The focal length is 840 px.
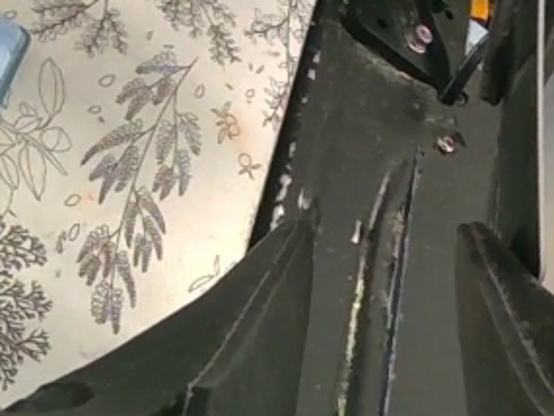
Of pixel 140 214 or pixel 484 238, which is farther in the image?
pixel 140 214

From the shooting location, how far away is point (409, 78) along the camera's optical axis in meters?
0.391

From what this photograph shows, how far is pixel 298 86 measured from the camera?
13.89 inches

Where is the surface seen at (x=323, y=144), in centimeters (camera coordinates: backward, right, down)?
(-34.4, 2.0, -2.6)

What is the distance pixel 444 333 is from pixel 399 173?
0.233ft

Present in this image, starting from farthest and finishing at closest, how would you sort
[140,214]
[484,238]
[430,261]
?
[430,261], [140,214], [484,238]

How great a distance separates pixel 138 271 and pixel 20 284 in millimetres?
37

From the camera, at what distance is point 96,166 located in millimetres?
279

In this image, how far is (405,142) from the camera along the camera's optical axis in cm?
37.2

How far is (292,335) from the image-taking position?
13.8 cm

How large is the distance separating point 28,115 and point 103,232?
4.3 centimetres

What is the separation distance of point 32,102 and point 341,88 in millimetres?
138

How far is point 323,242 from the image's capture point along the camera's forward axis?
0.324m

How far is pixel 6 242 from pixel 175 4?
0.119 meters

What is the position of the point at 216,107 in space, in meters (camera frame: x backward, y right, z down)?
(-0.319, -0.021, -0.038)

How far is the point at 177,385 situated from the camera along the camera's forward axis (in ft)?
0.264

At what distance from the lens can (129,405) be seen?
7.4 cm

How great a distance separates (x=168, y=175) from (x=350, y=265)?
0.265ft

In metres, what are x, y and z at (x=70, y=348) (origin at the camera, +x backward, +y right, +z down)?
(-0.253, -0.057, 0.039)

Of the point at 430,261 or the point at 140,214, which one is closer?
the point at 140,214

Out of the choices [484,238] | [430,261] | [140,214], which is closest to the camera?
[484,238]

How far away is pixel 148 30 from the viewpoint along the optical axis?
0.313 metres
